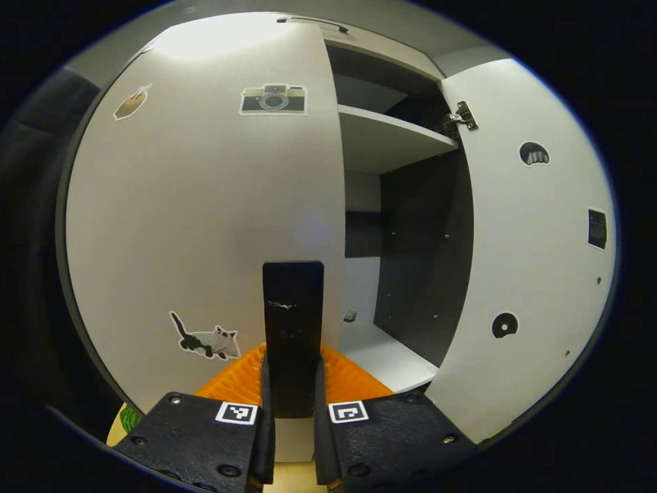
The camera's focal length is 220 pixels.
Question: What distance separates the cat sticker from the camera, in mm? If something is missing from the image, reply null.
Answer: 138

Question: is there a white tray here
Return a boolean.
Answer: false

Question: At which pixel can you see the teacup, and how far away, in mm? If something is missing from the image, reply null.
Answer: null

